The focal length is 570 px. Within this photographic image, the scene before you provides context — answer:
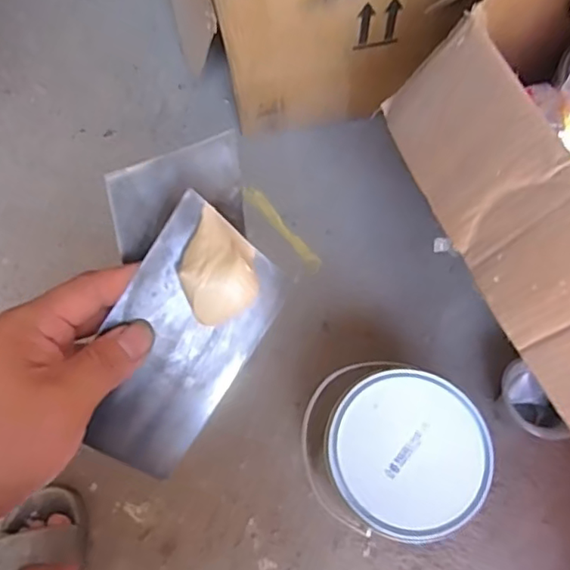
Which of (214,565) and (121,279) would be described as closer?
(121,279)

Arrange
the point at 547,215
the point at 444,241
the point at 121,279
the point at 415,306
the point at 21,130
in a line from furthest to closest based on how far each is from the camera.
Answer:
the point at 21,130
the point at 415,306
the point at 444,241
the point at 547,215
the point at 121,279

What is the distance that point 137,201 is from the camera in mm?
289

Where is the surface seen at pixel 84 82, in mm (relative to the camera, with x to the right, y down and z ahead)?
(-326, -327, 907)

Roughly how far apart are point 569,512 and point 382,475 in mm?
285

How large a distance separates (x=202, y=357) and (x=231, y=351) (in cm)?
1.6

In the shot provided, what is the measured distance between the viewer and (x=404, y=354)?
746mm

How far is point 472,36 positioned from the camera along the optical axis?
0.500m

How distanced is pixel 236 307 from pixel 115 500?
52.1 centimetres

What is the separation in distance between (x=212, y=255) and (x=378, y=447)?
1.151 feet

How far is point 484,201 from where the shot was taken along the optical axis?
0.508m

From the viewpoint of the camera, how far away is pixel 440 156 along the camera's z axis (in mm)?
533

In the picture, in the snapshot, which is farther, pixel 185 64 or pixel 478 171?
pixel 185 64

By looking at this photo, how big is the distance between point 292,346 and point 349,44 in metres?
0.382

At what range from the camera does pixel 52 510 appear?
0.661 m

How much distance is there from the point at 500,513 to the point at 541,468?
72 millimetres

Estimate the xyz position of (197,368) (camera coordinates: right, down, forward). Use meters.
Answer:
(-0.046, 0.044, 0.299)

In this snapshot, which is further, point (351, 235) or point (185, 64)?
point (185, 64)

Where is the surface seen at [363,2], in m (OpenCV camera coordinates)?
(0.086, -0.317, 0.647)

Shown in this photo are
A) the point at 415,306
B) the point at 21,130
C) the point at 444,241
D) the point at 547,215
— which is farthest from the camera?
the point at 21,130

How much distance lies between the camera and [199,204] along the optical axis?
28.0 centimetres

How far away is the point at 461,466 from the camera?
546mm

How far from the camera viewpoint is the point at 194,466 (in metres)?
0.698
